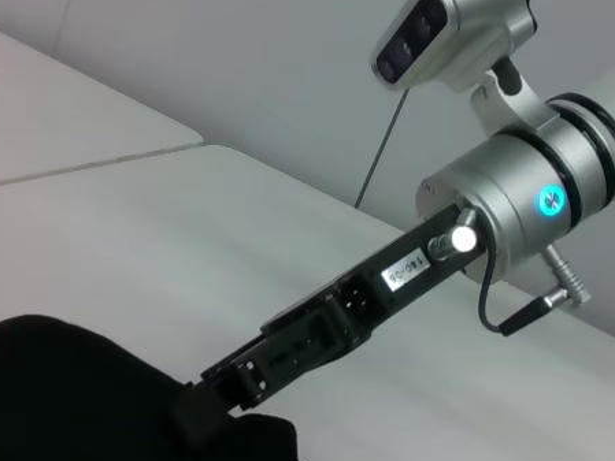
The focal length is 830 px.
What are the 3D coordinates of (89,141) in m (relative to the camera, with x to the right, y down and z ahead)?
(-0.182, -0.075, 0.704)

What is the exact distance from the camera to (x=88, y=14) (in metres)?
0.883

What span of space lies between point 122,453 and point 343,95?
0.542 meters

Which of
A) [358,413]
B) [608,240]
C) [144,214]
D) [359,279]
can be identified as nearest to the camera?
[359,279]

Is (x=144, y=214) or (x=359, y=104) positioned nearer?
(x=144, y=214)

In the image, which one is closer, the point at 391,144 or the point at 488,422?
the point at 488,422

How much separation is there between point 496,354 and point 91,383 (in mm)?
345

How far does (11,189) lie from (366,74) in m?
0.376

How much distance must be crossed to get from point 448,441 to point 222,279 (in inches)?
7.18

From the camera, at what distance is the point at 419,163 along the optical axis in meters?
0.813

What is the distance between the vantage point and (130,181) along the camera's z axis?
66.1cm

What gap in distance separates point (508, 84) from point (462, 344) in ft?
0.835

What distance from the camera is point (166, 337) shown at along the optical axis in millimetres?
464

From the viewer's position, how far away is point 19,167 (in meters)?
0.595

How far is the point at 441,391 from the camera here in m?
0.531

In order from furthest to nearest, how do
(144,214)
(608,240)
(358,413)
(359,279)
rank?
(608,240), (144,214), (358,413), (359,279)

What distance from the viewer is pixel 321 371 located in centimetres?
49.8

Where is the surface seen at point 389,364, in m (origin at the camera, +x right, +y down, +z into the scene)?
(0.053, 0.087, 0.539)

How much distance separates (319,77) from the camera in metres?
0.824

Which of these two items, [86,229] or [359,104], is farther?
[359,104]

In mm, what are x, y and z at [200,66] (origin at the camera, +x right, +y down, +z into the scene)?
(-110, -169, 860)

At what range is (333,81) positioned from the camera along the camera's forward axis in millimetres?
821

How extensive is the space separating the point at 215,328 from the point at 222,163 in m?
0.330
